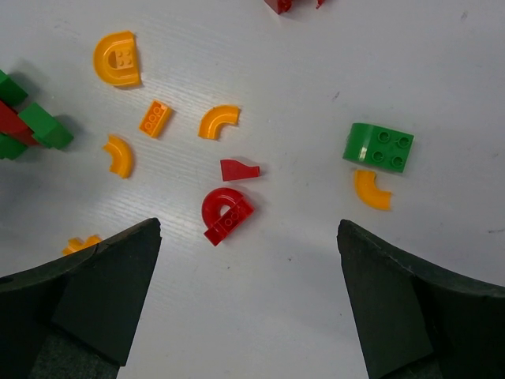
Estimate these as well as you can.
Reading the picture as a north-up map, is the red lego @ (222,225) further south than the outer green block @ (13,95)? Yes
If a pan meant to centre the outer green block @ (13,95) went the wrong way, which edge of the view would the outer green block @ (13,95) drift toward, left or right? Left
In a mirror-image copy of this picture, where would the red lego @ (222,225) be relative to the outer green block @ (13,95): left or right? Left
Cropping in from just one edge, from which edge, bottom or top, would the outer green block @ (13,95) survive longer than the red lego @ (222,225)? Bottom
